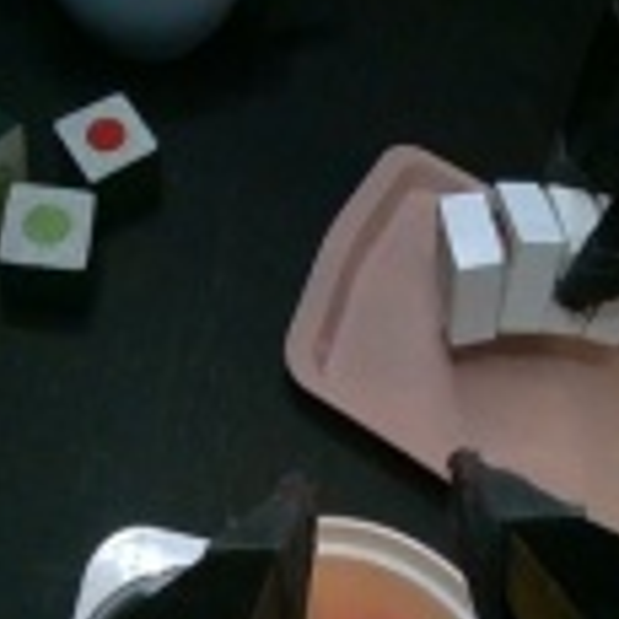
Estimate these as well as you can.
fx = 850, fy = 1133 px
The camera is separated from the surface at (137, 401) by 402 millimeters.
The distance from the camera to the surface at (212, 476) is 385 millimeters.
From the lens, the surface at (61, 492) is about 370 millimeters away.
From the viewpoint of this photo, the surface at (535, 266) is 397 millimeters away.
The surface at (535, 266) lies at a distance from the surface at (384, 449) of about 97 millimeters.
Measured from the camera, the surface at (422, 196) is 501 millimeters away.
